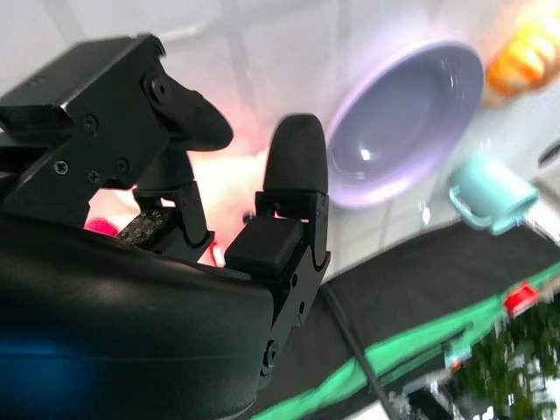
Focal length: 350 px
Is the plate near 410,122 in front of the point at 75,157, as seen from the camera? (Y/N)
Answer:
N
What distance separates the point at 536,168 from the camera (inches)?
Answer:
25.0 in
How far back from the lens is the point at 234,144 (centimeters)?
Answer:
29.0 cm
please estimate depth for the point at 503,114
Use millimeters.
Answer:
449 mm
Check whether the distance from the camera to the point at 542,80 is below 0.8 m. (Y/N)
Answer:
Y
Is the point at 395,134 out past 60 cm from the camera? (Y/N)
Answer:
N
